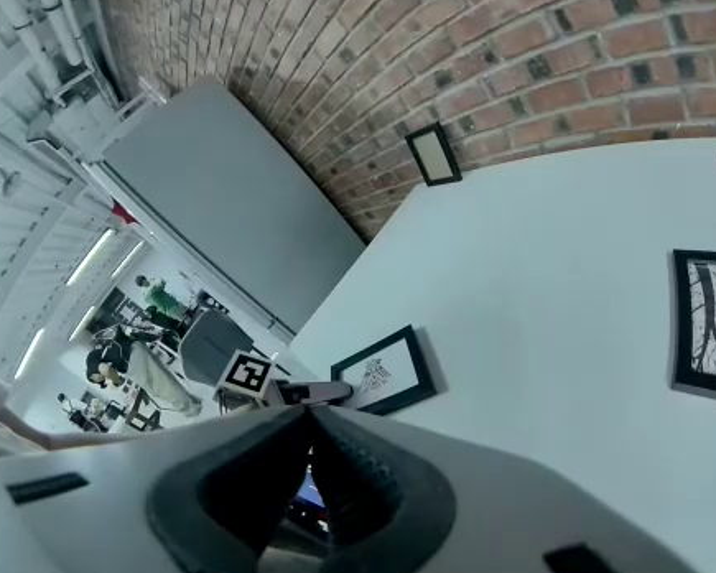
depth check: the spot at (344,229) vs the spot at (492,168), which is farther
The spot at (344,229).
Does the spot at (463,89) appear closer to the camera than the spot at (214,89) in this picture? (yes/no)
Yes.
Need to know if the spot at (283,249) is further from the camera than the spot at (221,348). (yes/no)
No.
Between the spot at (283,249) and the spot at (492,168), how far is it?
68.8 cm.
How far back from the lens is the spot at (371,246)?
65.6 cm.
